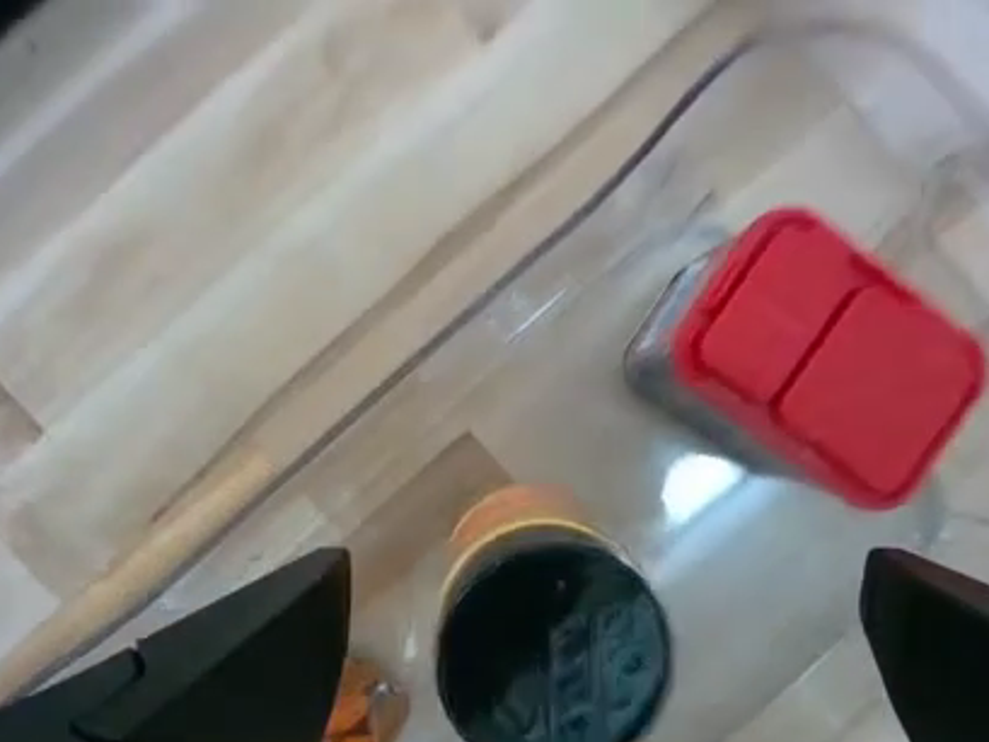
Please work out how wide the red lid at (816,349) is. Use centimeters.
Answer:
6.5 centimeters
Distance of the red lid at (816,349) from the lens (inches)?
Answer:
6.8 inches
